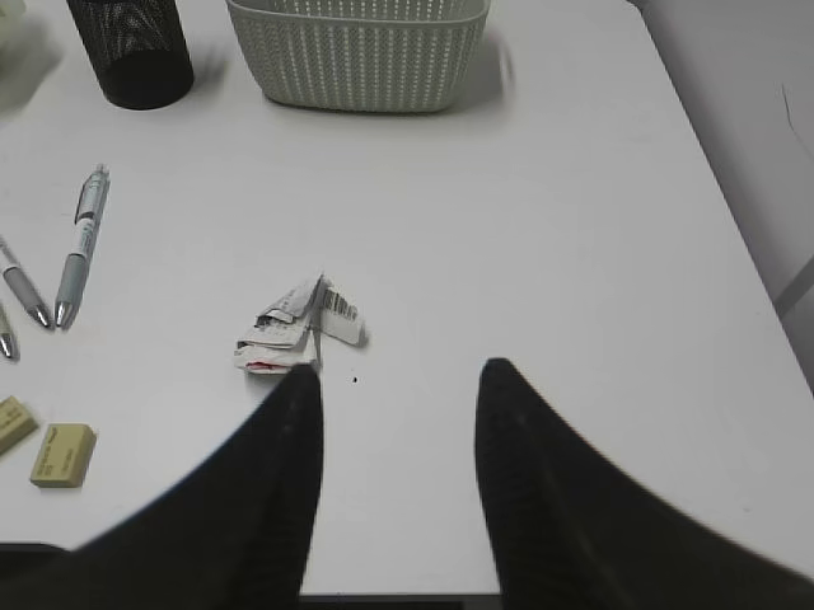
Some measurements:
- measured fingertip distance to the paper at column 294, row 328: 9.9 inches
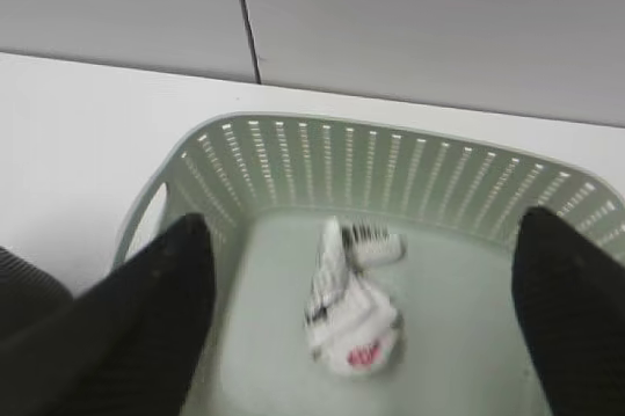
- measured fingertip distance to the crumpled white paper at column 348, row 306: 6.2 inches
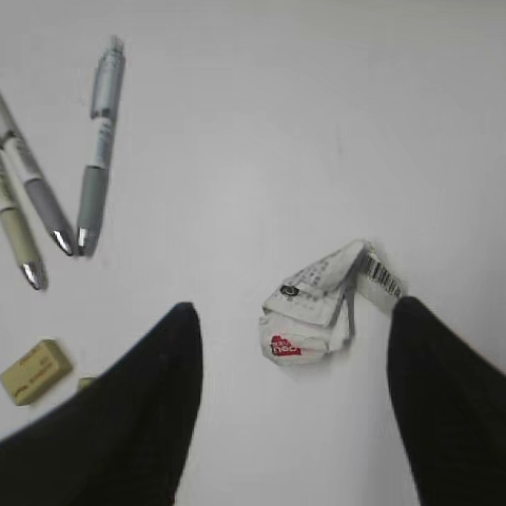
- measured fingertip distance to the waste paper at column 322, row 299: 5.7 inches
